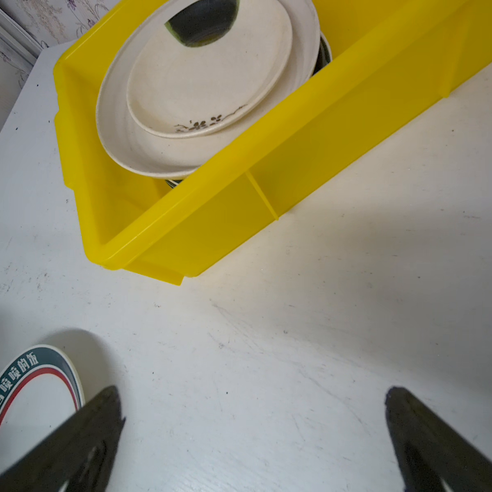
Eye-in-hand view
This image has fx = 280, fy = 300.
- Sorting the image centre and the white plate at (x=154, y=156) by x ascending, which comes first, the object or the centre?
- The object
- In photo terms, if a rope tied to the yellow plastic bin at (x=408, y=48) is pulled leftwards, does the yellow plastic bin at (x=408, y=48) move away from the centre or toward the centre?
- Toward the centre
